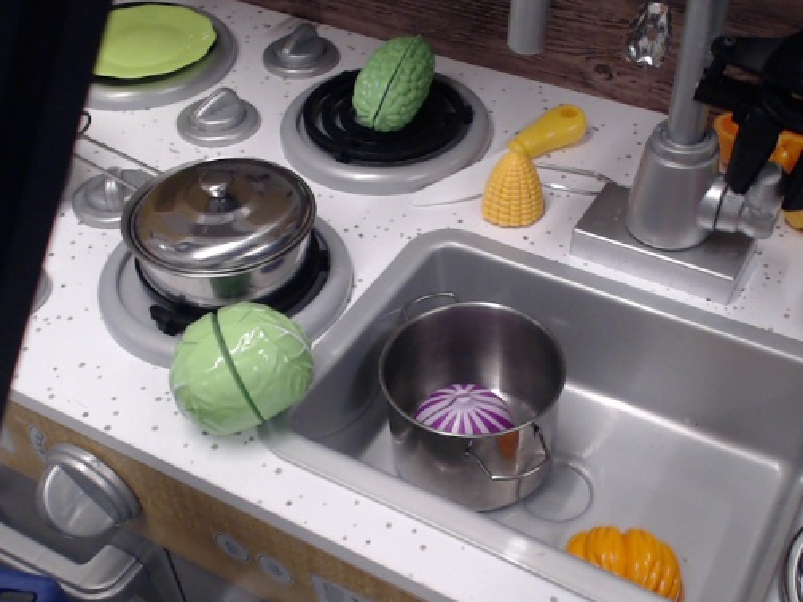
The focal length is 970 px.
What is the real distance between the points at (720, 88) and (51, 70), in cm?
34.1
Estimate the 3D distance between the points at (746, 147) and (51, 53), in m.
0.349
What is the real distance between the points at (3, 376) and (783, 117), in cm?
35.2
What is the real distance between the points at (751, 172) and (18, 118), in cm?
36.4
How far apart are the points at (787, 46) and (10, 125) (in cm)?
35.7
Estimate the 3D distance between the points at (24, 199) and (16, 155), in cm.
0.7
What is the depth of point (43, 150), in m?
0.143
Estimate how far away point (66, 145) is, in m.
0.145
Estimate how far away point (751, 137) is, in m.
0.422
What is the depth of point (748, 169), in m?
0.439
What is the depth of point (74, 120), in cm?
14.4
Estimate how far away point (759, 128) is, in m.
0.417
